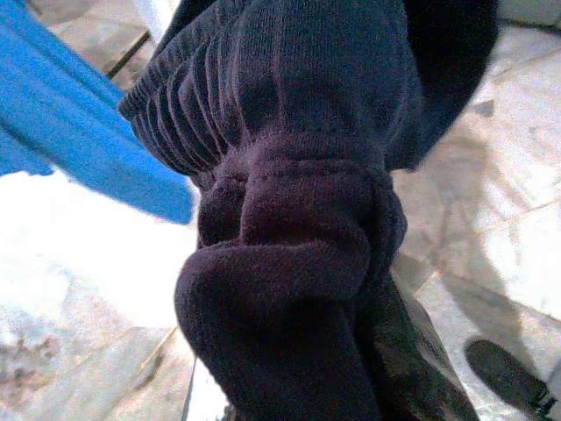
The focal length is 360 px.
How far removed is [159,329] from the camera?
741 mm

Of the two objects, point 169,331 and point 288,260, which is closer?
point 288,260

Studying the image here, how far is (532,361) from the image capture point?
0.603 meters

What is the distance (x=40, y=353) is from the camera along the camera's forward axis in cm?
76.5

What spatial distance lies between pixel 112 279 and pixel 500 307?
31.94 inches

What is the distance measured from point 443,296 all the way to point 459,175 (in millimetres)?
279

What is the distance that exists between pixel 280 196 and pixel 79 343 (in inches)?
34.38

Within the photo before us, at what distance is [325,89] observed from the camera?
2.68 inches

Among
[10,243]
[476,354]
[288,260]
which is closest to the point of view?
[288,260]

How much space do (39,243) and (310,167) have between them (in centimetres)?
103.8

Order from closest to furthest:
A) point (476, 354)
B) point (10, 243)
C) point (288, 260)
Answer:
point (288, 260)
point (476, 354)
point (10, 243)

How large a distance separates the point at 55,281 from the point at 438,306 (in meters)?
0.852

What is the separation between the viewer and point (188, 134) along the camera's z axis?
0.347 feet

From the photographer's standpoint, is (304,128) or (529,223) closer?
(304,128)

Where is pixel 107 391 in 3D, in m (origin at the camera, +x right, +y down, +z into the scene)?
(-0.353, 0.363, 0.705)

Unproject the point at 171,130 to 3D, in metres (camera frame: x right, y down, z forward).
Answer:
(-0.035, -0.025, 0.111)

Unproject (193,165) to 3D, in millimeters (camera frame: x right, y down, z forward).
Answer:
(-30, -15, 116)

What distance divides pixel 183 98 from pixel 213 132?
13 millimetres

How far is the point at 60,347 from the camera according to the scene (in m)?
0.762

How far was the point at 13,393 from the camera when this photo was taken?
0.739 m

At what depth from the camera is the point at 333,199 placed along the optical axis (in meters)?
0.062

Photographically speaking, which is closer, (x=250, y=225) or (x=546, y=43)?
(x=250, y=225)

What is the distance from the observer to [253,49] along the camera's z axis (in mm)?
72
